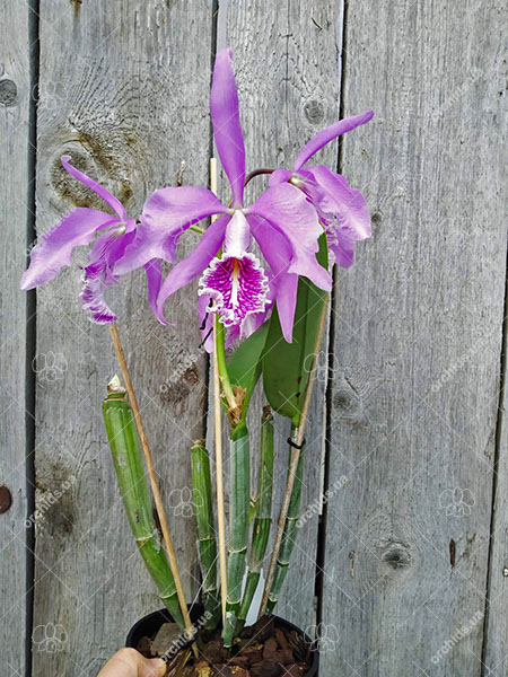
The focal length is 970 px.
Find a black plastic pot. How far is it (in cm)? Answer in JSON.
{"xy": [195, 615], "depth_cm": 69.2}
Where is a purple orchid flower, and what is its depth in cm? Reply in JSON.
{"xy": [234, 230], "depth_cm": 58.2}
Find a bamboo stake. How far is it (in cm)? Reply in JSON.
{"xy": [217, 439], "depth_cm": 64.1}
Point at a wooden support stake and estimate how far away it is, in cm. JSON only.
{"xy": [152, 482], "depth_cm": 64.8}
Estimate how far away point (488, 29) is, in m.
0.778
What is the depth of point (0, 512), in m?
0.786
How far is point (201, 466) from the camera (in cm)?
65.3
